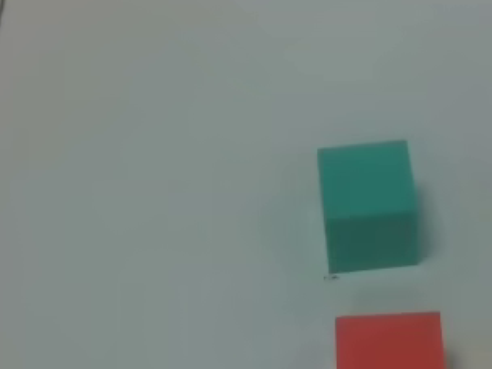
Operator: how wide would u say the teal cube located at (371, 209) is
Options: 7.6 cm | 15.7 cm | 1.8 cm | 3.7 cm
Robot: 3.7 cm
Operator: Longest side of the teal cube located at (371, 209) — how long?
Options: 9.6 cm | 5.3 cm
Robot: 5.3 cm
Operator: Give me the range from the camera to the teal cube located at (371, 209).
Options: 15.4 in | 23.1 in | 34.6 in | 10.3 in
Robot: 15.4 in
